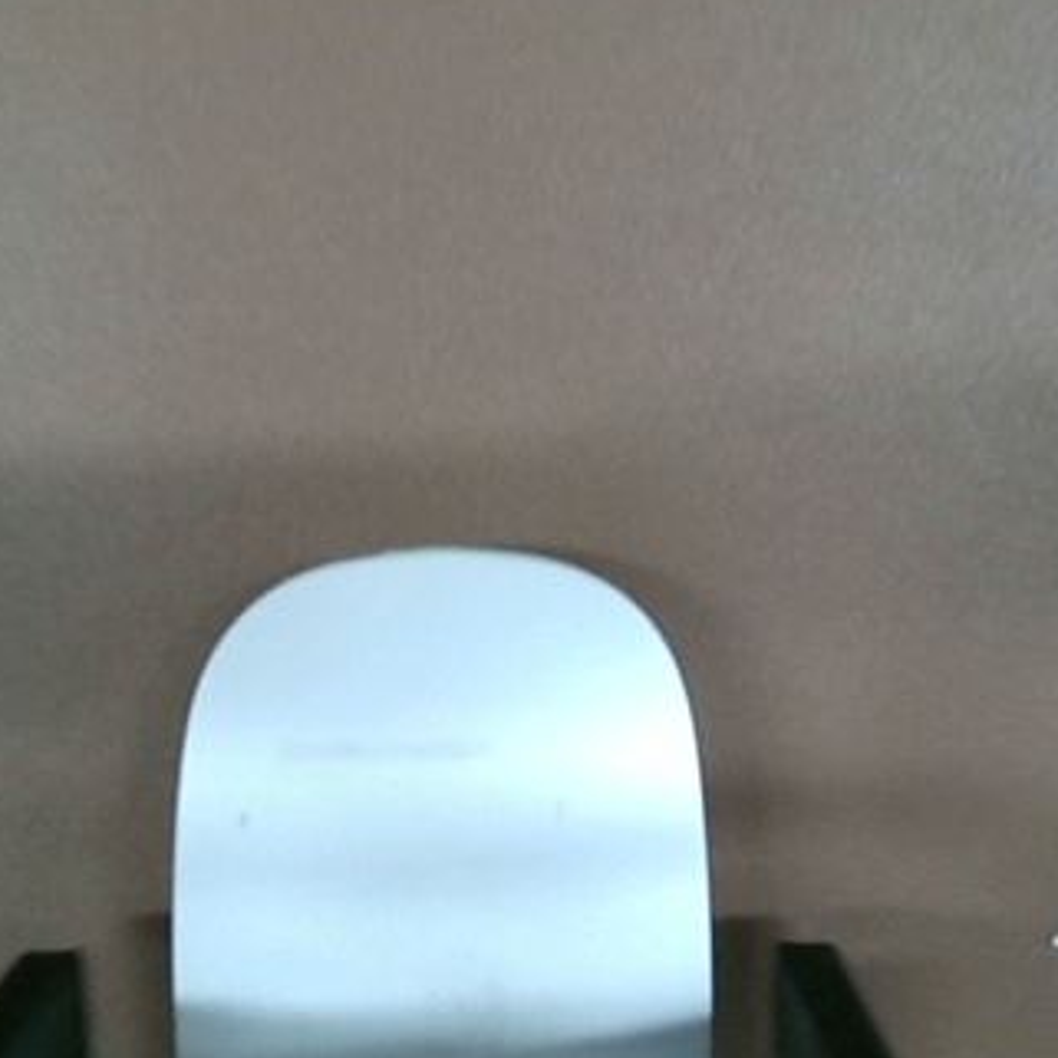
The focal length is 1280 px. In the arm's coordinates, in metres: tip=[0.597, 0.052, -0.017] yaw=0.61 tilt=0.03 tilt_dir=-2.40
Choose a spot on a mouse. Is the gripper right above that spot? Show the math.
Mouse: at (440, 852)
Going straight down, the gripper lands at: (434, 981)
Gap right in the image ≈ 0.004 m
Gap up in the image ≈ 0.028 m
Image right, in the arm's axes = (cos(yaw), sin(yaw)) = (cos(0.61), sin(0.61)) = (0.820, 0.573)
Image up, in the arm's axes = (-sin(yaw), cos(yaw)) = (-0.573, 0.820)
Move = gap right · image right + gap up · image up = 0.004 · (0.820, 0.573) + 0.028 · (-0.573, 0.820) = (-0.013, 0.025) m
New position = tip + move = (0.597, 0.052) + (-0.013, 0.025) = (0.584, 0.077) m
Distance to move = √((-0.013)² + 0.025²) = 0.028 m
Lined up (within 0.02 m)? 0.028 ≥ 0.02, so no
